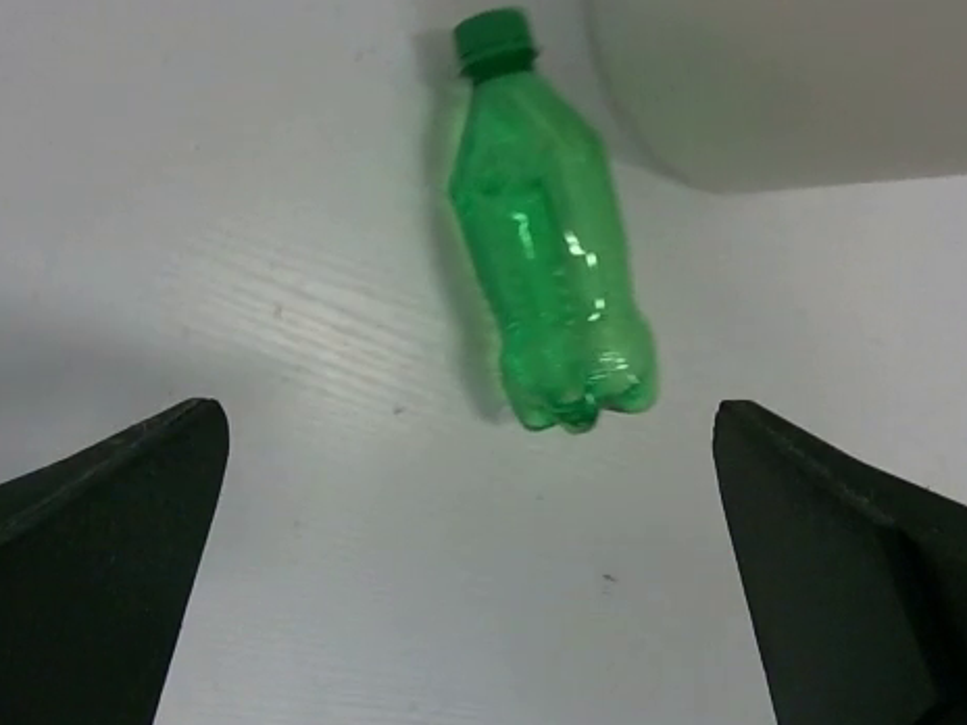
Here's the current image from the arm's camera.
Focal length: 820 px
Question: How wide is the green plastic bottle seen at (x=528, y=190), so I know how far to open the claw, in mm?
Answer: 60 mm.

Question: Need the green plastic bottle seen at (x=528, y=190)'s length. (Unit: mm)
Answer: 157 mm.

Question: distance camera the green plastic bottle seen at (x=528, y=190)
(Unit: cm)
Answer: 30 cm.

